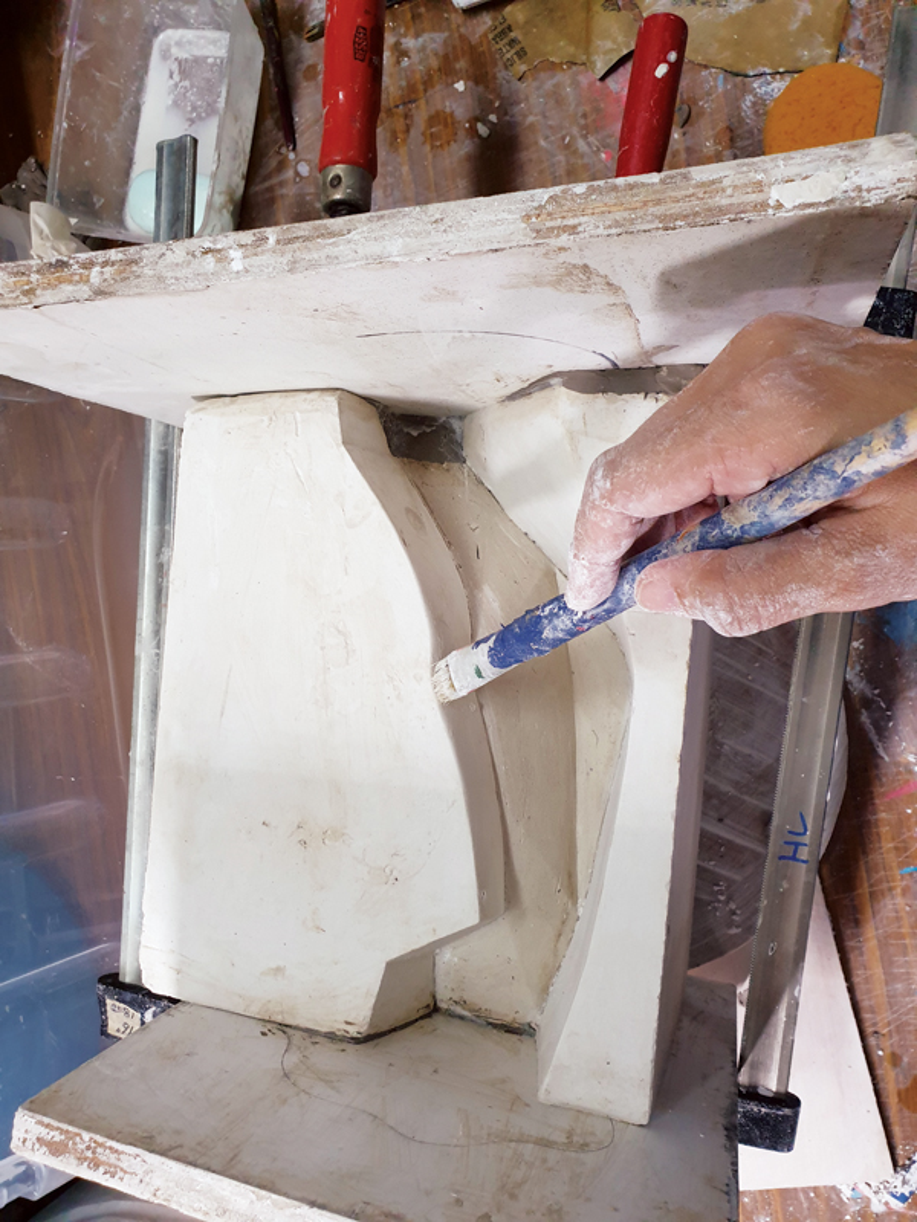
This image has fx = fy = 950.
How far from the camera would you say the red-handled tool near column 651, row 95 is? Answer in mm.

~413 mm

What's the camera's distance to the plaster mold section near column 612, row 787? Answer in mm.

~401 mm

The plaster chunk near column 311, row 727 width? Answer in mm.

~132 mm

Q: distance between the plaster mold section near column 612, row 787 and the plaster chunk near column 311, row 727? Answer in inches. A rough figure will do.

~5 in

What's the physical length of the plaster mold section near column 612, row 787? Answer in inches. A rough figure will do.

~11 in

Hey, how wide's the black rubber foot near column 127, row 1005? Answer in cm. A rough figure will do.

~4 cm

